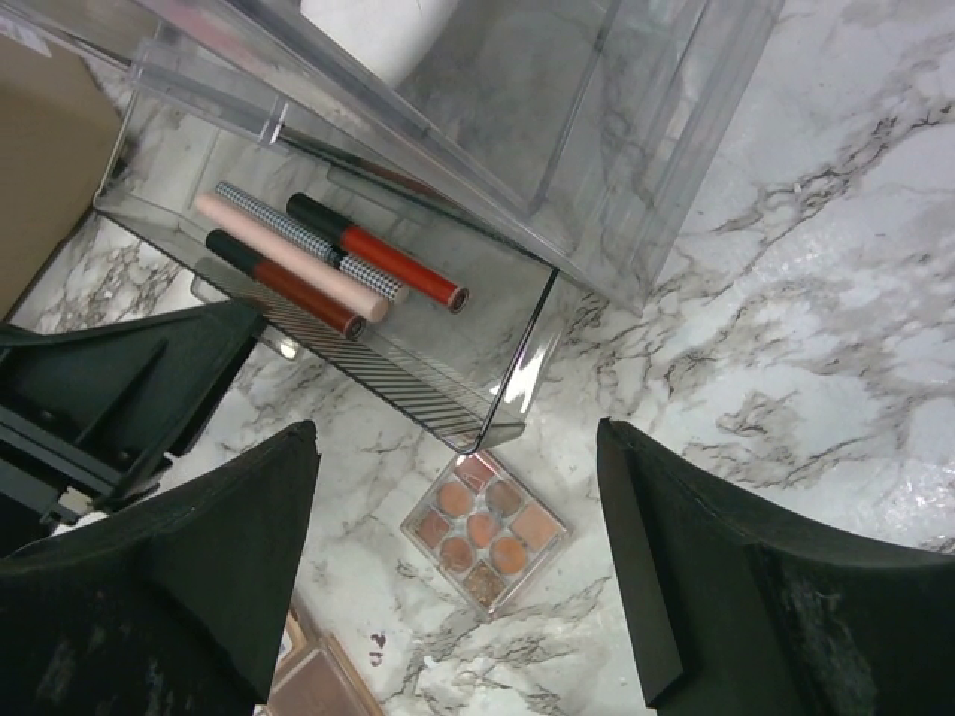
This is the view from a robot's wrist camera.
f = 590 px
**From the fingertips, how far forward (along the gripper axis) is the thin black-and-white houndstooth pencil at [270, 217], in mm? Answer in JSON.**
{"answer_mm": 164}

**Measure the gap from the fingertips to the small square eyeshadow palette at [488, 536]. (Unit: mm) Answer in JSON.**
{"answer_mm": 174}

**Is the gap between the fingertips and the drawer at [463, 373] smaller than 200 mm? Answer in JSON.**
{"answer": true}

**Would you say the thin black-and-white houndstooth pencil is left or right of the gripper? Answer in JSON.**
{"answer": "left"}

